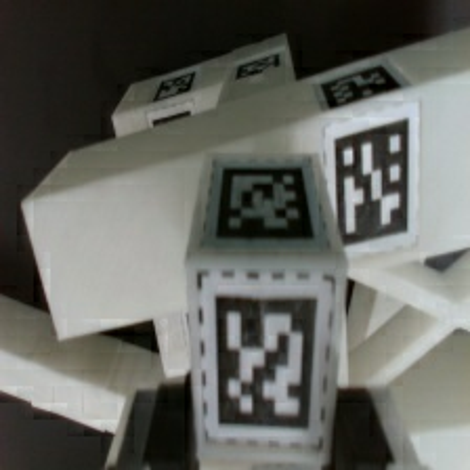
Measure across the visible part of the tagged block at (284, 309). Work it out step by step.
True size ≈ 2.9 cm
Opposite edges: (189, 309), (340, 309)
Size in the image = 340 - 189 = 151 px
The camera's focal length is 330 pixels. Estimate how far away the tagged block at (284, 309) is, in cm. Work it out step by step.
Depth = focal length × true size / size in the image = 330 × 2.9 / 151 = 6.3 cm
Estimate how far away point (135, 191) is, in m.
0.10
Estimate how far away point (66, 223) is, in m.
0.10
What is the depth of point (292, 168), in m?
0.08
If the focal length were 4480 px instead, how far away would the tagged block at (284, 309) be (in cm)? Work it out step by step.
Depth = focal length × true size / size in the image = 4480 × 2.9 / 151 = 86.0 cm
